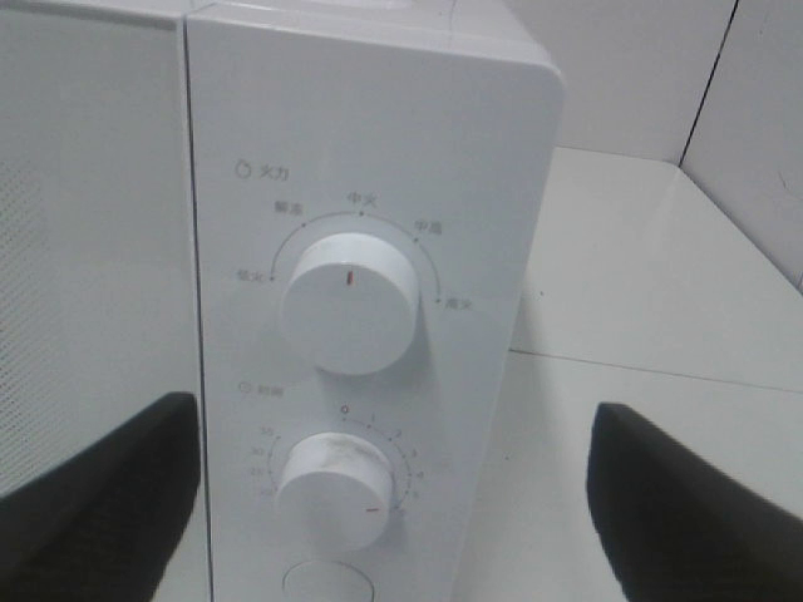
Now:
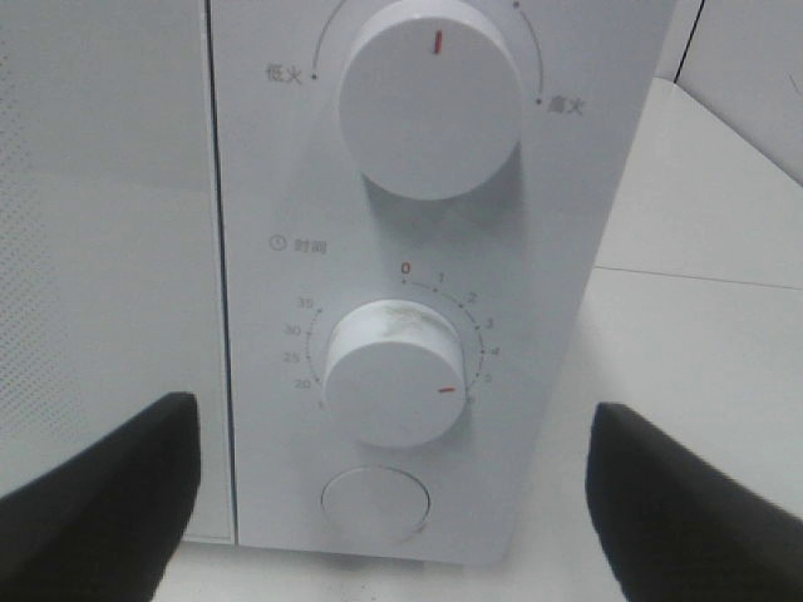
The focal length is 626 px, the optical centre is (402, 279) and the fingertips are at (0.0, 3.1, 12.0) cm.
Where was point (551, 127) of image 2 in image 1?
[449, 317]
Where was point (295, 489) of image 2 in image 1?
[261, 574]
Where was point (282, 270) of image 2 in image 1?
[249, 407]
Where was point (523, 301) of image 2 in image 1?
[439, 438]
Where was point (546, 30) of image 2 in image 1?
[439, 256]
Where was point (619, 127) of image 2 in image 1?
[500, 316]
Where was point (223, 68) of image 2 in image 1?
[207, 270]
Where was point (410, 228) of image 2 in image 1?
[347, 382]
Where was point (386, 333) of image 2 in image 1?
[323, 463]
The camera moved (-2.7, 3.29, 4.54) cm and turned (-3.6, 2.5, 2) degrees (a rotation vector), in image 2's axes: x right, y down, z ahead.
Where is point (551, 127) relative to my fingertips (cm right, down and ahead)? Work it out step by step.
Match in image 1: (449, 317)
Lens distortion: small
With the camera's turn undone = (449, 317) rotated by (3.6, -2.5, -2) degrees = (422, 276)
Parallax in y = 276 - 127 = 149 px
Pixels from centre = 276 - 279 = -3 px
Depth = (focal length * move down - pixels from centre * move ahead) / parallax = (626 * 3.29 - (-3) * 4.54) / 149 = (2059.54 - (-13.62)) / 149 = 2073.16 / 149 = 13.9 cm
Right of the camera = (x - centre x) * depth / focal length = (551 - 402) * 13.9 / 626 = 3.3 cm
Down from the camera = (y - centre y) * depth / focal length = (127 - 279) * 13.9 / 626 = -3.4 cm
From the fingertips = (right, down, depth) - fingertips = (3.3, -3.4, 13.9) - (0.0, 3.1, 12.0) = (3.3, -6.5, 1.9) cm
Is that point where the fingertips would close? no
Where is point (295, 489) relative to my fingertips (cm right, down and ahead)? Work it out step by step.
Match in image 1: (261, 574)
Lens distortion: small
With the camera's turn undone = (261, 574) rotated by (3.6, -2.5, -2) degrees = (246, 535)
Parallax in x = 246 - 295 = -49 px
Pixels from centre = 246 - 402 = -156 px
Depth = (focal length * move right - pixels from centre * move ahead) / parallax = (626 * (-2.7) - (-156) * 4.54) / (-49) = (-1690.2 - (-708.24)) / (-49) = -981.96 / (-49) = 20.0 cm
Right of the camera = (x - centre x) * depth / focal length = (295 - 402) * 20.0 / 626 = -3.4 cm
Down from the camera = (y - centre y) * depth / focal length = (489 - 279) * 20.0 / 626 = 6.7 cm
From the fingertips = (right, down, depth) - fingertips = (-3.4, 6.7, 20.0) - (0.0, 3.1, 12.0) = (-3.4, 3.6, 8.0) cm
Is that point where the fingertips would close? no
